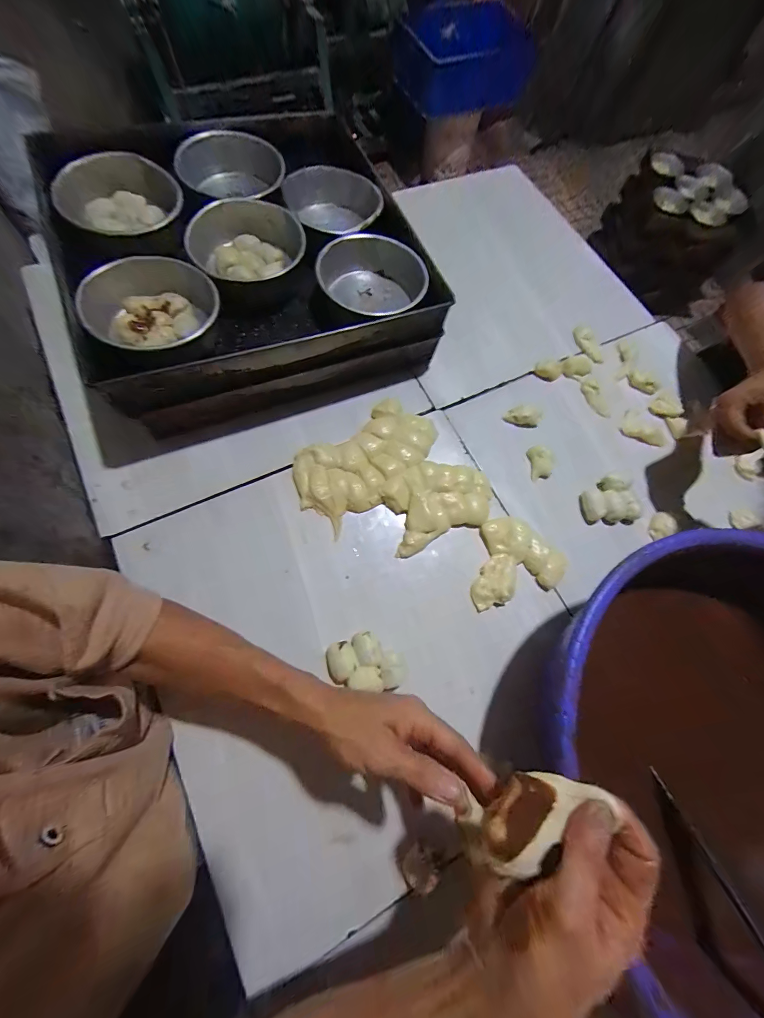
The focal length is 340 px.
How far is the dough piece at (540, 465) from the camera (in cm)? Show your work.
Endpoints: (536, 445), (536, 481)
Real size ≈ 5.5 cm
Apparent size = 481 - 445 = 36 px
Distance from the camera = focal length * real size / apparent size = 340 * 5.5 / 36 = 51.9 cm
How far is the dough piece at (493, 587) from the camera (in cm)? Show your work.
Endpoints: (509, 555), (479, 613)
Real size ≈ 8.8 cm
Apparent size = sqrt((509 - 479)^2 + (613 - 555)^2) = 65 px
Distance from the camera = focal length * real size / apparent size = 340 * 8.8 / 65 = 46.0 cm
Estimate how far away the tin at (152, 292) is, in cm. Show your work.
Endpoints: (74, 304), (221, 304)
Real size ≈ 18.8 cm
Apparent size = 221 - 74 = 147 px
Distance from the camera = focal length * real size / apparent size = 340 * 18.8 / 147 = 43.5 cm
